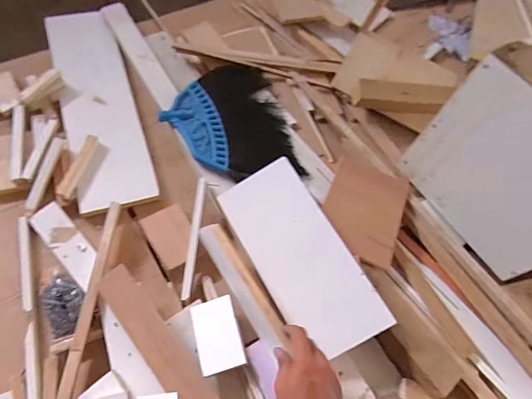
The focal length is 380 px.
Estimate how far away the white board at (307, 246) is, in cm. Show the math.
Edges: (247, 178), (358, 345)
Real span: about 34.2 cm
Span in the image = sqrt((358 - 247)^2 + (345 - 178)^2) = 201 px
Distance from the camera = focal length * real span / span in the image = 380 * 34.2 / 201 = 64.7 cm
